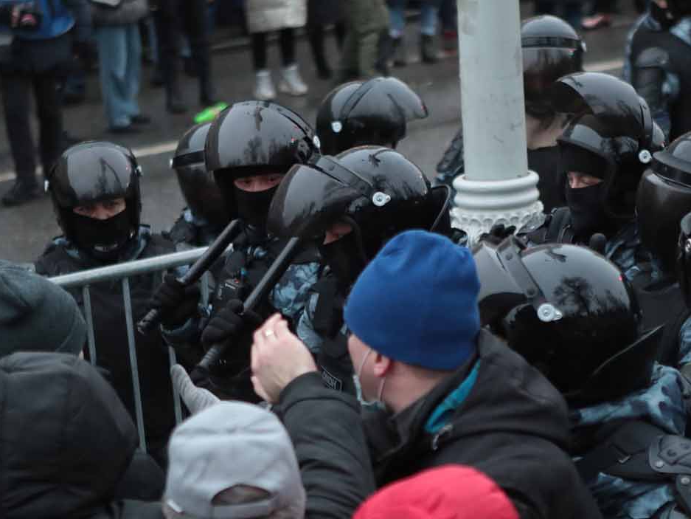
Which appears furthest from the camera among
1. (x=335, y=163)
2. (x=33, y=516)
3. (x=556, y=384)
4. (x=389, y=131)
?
(x=389, y=131)

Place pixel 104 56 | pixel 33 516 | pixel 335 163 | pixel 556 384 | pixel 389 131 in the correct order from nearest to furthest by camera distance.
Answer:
pixel 33 516 < pixel 556 384 < pixel 335 163 < pixel 389 131 < pixel 104 56

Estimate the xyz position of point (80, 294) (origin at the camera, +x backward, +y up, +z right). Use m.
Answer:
(-5.64, -0.12, -0.89)

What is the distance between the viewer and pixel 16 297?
14.1ft

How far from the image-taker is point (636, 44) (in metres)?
8.55

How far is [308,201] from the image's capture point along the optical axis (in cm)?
490

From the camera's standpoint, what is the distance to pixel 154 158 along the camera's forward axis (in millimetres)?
11934

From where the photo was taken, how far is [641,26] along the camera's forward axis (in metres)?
8.64

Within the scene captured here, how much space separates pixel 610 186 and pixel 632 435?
6.30ft

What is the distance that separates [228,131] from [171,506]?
2819 mm

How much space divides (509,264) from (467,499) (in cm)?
153

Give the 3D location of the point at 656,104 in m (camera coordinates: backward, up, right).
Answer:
(-8.15, 0.75, 1.52)

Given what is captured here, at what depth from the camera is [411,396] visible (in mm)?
3478

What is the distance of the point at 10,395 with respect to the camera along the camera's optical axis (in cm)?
328

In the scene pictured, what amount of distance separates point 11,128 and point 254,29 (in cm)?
288

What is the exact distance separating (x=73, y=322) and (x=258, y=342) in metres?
0.87

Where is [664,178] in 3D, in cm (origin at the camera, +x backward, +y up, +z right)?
(-521, 25, 99)

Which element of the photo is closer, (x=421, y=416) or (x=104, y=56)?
(x=421, y=416)

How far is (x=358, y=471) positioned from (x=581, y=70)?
398 centimetres

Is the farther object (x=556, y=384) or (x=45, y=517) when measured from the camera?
(x=556, y=384)

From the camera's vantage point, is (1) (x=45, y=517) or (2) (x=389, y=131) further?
(2) (x=389, y=131)

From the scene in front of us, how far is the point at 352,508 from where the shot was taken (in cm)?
328

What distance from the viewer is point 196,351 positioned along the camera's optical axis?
568 centimetres
